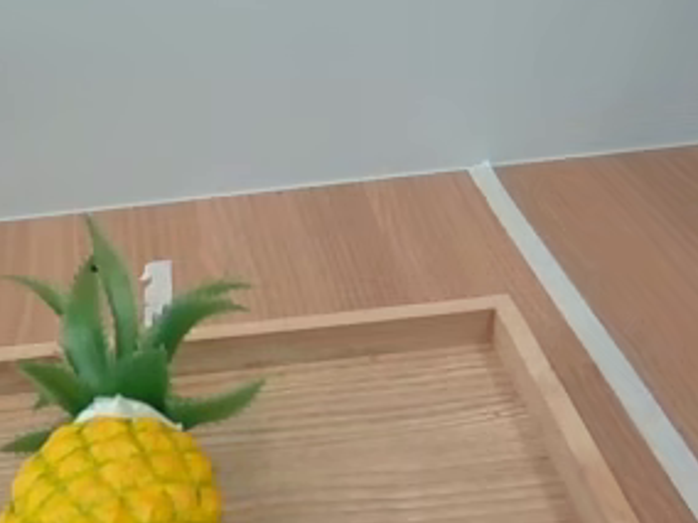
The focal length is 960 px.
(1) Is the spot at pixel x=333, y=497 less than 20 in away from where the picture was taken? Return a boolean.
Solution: true
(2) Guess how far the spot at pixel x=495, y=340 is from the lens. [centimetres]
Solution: approx. 35 cm
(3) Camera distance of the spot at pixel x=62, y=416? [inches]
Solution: approx. 13 in
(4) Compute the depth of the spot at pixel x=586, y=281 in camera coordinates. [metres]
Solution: approx. 0.41 m
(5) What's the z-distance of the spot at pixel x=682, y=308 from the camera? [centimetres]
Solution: approx. 39 cm
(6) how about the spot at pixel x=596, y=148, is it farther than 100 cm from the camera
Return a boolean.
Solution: false
